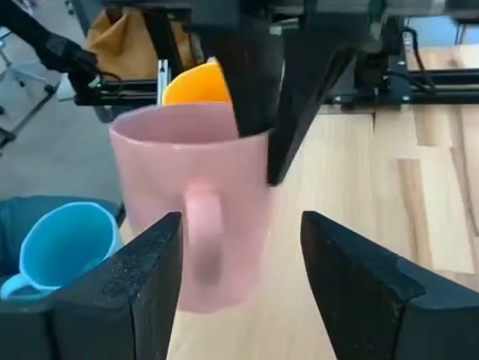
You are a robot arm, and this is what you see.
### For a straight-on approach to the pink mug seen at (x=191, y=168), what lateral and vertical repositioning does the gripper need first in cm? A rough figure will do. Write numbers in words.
Two centimetres to the left and zero centimetres up

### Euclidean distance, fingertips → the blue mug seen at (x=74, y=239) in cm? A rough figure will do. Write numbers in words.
Thirty centimetres

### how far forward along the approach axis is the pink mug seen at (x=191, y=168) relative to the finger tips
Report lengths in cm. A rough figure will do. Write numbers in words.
Five centimetres

